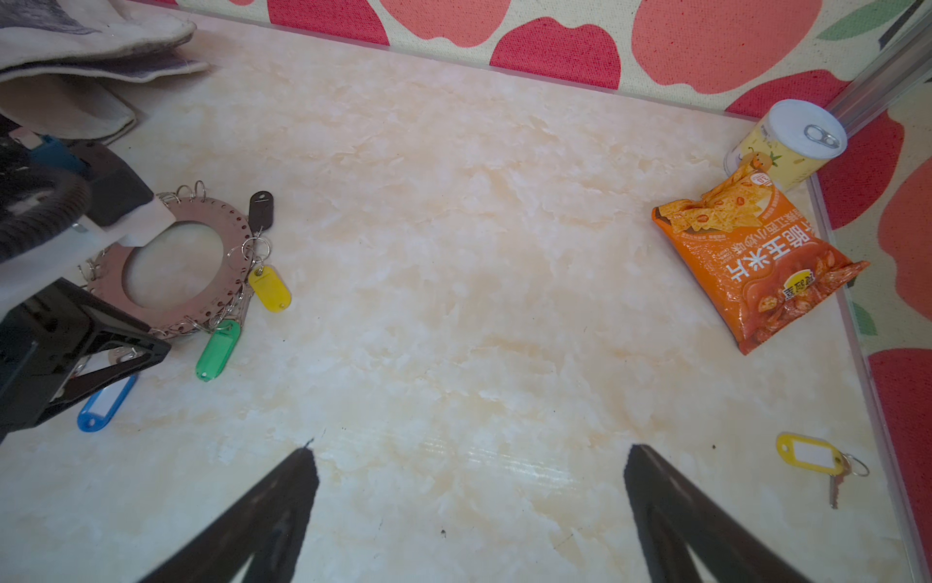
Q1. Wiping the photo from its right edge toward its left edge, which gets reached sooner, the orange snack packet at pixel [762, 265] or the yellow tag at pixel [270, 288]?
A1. the orange snack packet

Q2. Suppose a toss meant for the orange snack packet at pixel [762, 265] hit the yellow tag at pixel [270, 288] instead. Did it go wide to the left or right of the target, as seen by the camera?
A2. left

